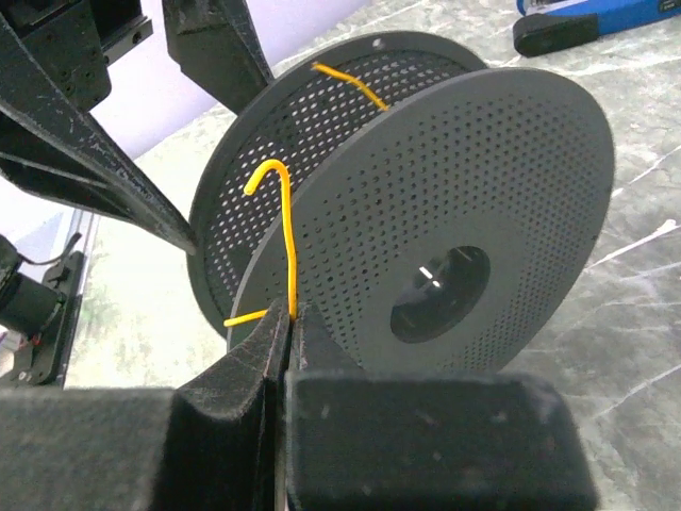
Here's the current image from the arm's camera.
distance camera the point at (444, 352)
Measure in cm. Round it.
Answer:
21 cm
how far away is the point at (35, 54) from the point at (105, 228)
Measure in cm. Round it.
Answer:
54 cm
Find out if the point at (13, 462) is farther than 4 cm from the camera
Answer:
No
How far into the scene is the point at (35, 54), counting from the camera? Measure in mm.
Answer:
154 mm
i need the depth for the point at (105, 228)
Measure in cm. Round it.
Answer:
64 cm
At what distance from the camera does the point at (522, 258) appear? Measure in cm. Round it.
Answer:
20 cm
